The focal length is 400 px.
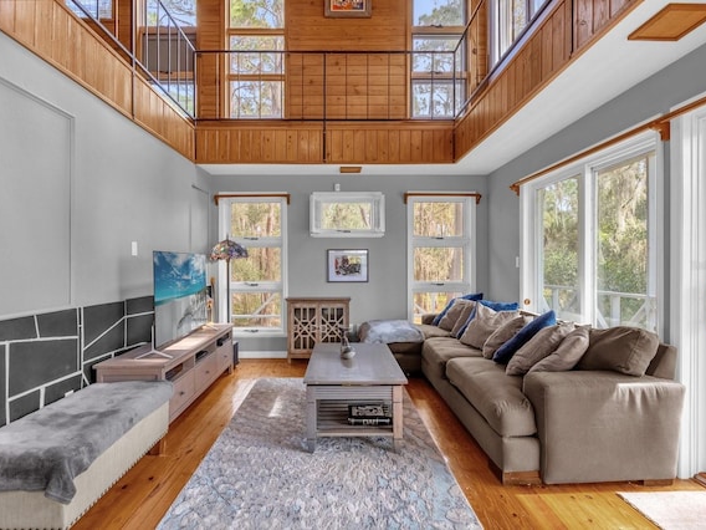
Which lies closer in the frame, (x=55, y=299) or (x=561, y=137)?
(x=55, y=299)

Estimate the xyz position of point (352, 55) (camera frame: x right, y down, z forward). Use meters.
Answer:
(-0.01, -2.68, 5.17)

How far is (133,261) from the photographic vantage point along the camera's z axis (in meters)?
3.18

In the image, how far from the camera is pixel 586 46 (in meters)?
2.20

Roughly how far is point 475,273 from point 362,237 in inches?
60.5

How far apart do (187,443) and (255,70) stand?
4.47m

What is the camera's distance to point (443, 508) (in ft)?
6.66

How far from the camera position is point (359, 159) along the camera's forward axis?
4.59 meters

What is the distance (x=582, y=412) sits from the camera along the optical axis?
2.22 meters

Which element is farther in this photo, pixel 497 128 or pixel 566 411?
pixel 497 128

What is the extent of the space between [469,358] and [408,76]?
3653mm

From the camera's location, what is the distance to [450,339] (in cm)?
417

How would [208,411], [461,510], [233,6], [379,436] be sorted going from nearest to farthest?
[461,510], [379,436], [208,411], [233,6]

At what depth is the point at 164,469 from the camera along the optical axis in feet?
7.88

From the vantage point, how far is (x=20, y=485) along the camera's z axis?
1.60 meters

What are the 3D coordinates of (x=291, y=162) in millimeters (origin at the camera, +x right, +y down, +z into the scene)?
(-704, -1164, 4570)

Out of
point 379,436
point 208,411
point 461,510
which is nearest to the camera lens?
point 461,510

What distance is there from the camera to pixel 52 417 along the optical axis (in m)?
2.00

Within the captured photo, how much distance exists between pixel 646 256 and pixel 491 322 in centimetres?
135

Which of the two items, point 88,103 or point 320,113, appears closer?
point 88,103

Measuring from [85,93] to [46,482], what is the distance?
2.32m

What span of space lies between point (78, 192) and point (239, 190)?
2649mm

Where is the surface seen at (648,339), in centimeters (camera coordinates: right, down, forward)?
(167, 42, 235)
